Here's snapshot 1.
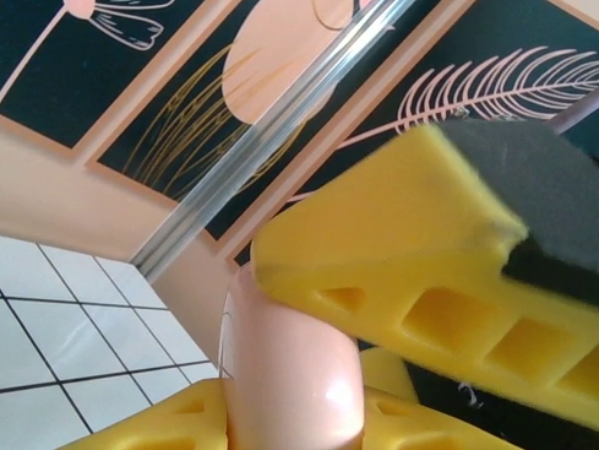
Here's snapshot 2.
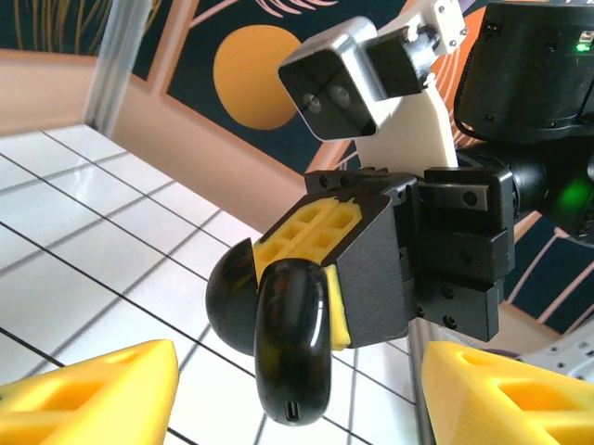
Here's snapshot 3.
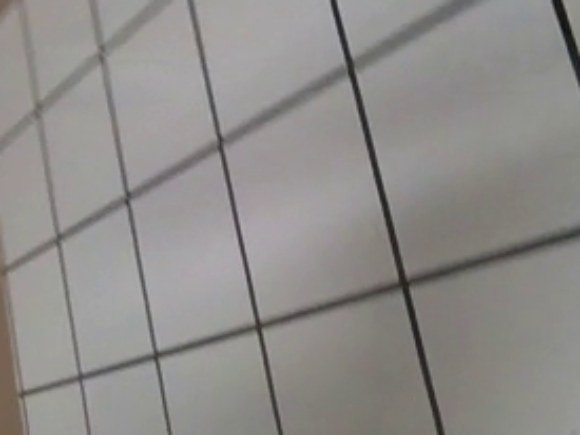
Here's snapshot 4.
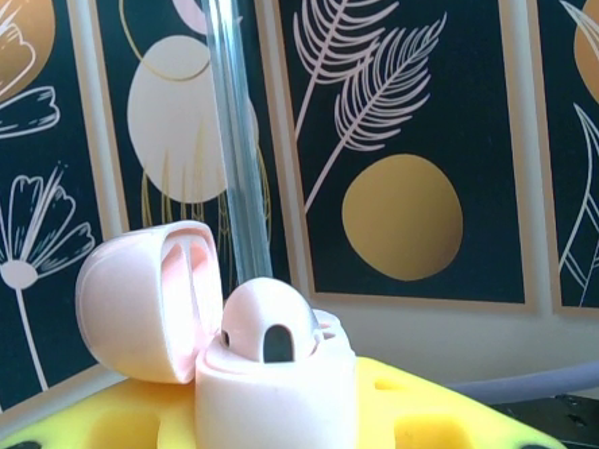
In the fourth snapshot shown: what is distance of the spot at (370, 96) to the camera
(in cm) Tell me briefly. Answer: 74.7 cm from the camera.
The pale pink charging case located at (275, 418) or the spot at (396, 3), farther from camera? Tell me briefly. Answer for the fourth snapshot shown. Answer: The spot at (396, 3), I'd say.
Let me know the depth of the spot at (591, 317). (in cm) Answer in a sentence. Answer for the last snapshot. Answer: I'd say 66.2 cm.
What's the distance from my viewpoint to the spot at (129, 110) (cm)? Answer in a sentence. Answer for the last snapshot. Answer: The depth is 69.1 cm.
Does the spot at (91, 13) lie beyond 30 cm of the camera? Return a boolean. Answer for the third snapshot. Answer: true
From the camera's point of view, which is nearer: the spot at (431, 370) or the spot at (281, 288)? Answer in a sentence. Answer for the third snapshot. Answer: The spot at (431, 370) sits closer.
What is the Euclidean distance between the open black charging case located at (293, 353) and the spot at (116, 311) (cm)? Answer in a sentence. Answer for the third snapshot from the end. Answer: The distance is about 36.5 cm.
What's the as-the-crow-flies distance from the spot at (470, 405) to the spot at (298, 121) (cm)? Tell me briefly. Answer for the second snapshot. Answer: approx 64.0 cm
